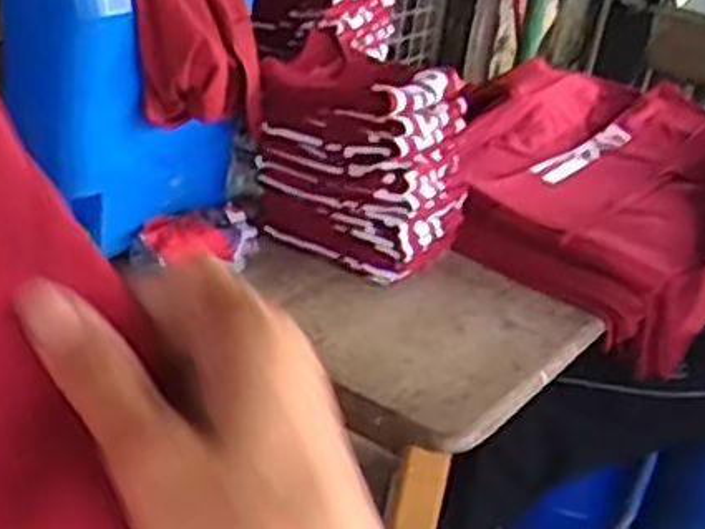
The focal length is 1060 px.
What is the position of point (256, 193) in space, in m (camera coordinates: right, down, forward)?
(-0.140, -0.104, 1.538)

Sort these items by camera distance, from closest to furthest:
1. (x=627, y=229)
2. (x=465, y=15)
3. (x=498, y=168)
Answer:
(x=627, y=229) < (x=498, y=168) < (x=465, y=15)

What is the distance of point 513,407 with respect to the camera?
1235 mm

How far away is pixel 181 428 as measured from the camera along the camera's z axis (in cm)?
26.6

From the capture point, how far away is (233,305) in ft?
0.95

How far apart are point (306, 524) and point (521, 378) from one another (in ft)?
3.44

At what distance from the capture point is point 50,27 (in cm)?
117.6

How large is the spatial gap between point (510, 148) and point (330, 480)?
1557 mm

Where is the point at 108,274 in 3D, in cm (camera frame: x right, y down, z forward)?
(-7.1, 0.3, 30.5)

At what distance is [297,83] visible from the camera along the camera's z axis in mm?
1392

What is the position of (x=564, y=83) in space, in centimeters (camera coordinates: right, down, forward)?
(37.5, -31.9, 189.8)

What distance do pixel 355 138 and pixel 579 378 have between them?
22.46 inches

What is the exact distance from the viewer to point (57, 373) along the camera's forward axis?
284mm

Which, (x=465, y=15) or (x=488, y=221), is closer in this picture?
(x=488, y=221)

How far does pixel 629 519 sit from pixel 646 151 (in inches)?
25.59

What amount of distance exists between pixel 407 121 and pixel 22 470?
1.09 meters

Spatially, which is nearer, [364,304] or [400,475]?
[400,475]

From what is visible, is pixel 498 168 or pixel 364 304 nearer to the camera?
pixel 364 304

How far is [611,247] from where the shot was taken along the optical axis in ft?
4.87

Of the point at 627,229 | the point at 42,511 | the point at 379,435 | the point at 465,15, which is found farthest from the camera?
the point at 465,15

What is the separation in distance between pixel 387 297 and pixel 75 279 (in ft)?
3.65

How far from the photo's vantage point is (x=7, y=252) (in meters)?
0.30

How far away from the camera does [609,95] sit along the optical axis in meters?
1.96
